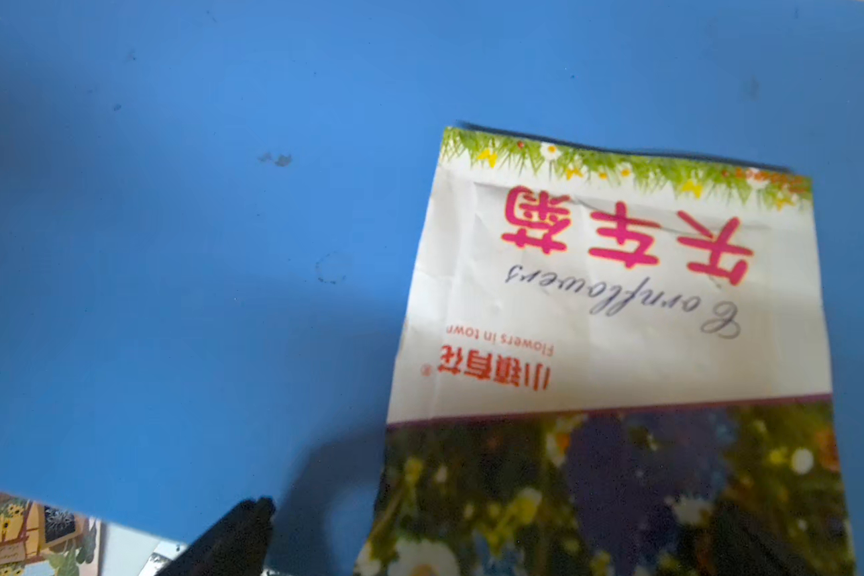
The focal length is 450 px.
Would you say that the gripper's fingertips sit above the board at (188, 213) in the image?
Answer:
no
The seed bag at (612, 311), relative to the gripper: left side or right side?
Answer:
right
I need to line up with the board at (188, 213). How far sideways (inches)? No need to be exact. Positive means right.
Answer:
-3
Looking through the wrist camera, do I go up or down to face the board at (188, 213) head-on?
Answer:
up
